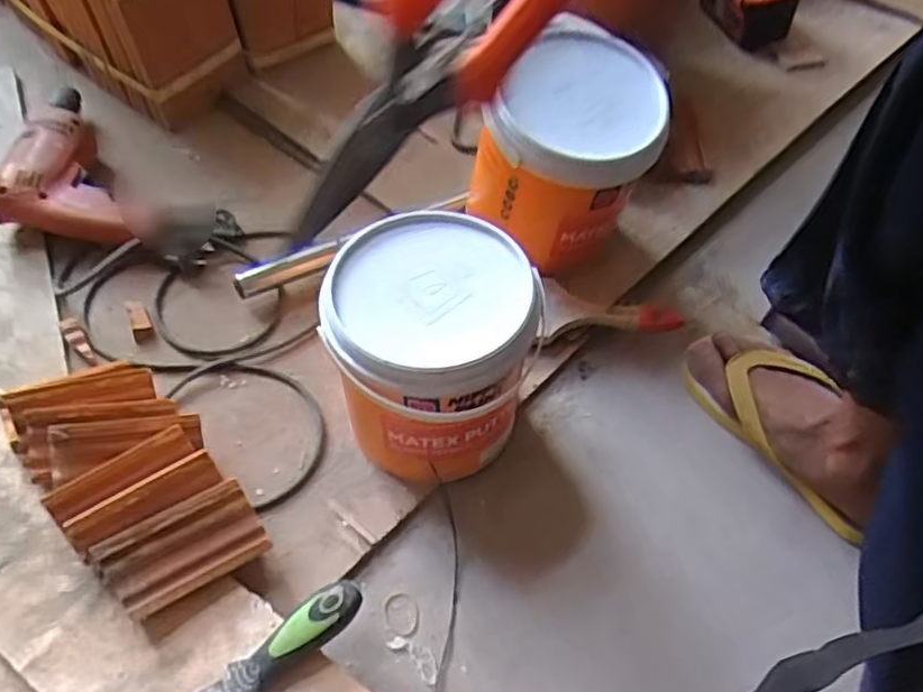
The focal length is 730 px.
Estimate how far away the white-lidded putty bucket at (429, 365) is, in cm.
58.4
